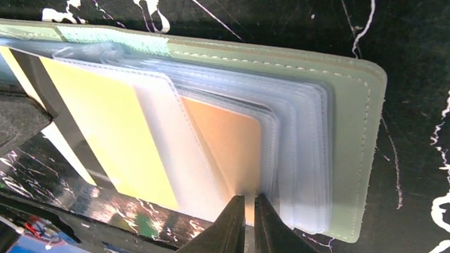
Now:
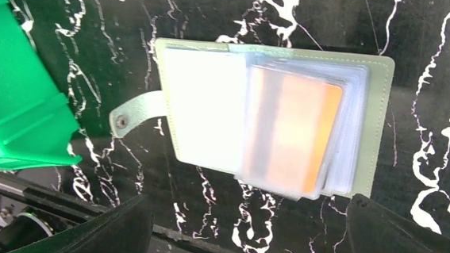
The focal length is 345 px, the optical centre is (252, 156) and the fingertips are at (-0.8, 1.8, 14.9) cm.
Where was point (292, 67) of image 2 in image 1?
[173, 80]
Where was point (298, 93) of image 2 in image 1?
[189, 125]
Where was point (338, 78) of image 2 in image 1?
[261, 103]
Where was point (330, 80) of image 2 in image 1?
[245, 107]
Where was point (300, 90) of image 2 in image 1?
[192, 122]
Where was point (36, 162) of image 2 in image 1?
out of view
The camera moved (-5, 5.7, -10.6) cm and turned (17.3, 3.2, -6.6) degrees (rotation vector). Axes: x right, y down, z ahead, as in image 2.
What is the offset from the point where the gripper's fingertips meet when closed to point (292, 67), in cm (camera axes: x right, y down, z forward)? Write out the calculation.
Same point in image 1: (173, 80)
Lens distortion: small
Corrected for the turn = (173, 80) rotated by (-17.3, -3.2, 6.6) degrees = (158, 175)
Disparity in x = 158 - 292 = -134 px
Pixels from centre = 158 - 252 = -94 px
Depth = (focal length × move right - pixels from centre × move ahead) / disparity = (345 × (-5) - (-94) × (-10.6)) / (-134) = (-1725 - 996.4) / (-134) = -2721.4 / (-134) = 20.3 cm
Right of the camera = (x - centre x) × depth / focal length = (292 - 252) × 20.3 / 345 = 2.4 cm
Down from the camera = (y - centre y) × depth / focal length = (67 - 156) × 20.3 / 345 = -5.2 cm
From the fingertips = (right, down, depth) - fingertips = (2.4, -5.2, 20.3) - (-0.8, 1.8, 14.9) = (3.2, -7.0, 5.4) cm
Between the fingers? no
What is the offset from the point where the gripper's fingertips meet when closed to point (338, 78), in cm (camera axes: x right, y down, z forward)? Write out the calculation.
Same point in image 1: (261, 103)
Lens distortion: small
Corrected for the turn = (261, 103) rotated by (-17.3, -3.2, 6.6) degrees = (242, 208)
Disparity in y = 208 - 78 = 130 px
Pixels from centre = 208 - 156 = 52 px
Depth = (focal length × move down - pixels from centre × move ahead) / disparity = (345 × 5.7 - 52 × (-10.6)) / 130 = (1966.5 - (-551.2)) / 130 = 2517.7 / 130 = 19.4 cm
Right of the camera = (x - centre x) × depth / focal length = (338 - 252) × 19.4 / 345 = 4.8 cm
Down from the camera = (y - centre y) × depth / focal length = (78 - 156) × 19.4 / 345 = -4.4 cm
From the fingertips = (right, down, depth) - fingertips = (4.8, -4.4, 19.4) - (-0.8, 1.8, 14.9) = (5.6, -6.2, 4.5) cm
Between the fingers? no
